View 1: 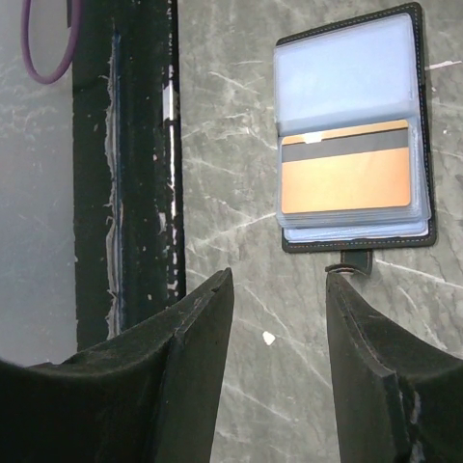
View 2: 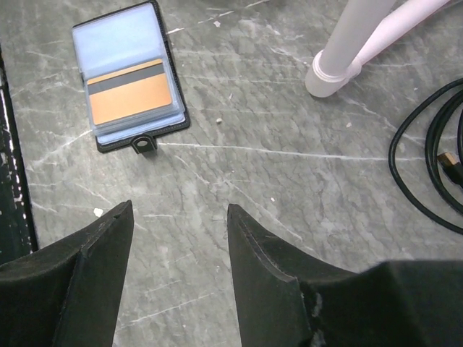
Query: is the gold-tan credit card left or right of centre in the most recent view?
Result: Left
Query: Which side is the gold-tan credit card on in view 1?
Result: Right
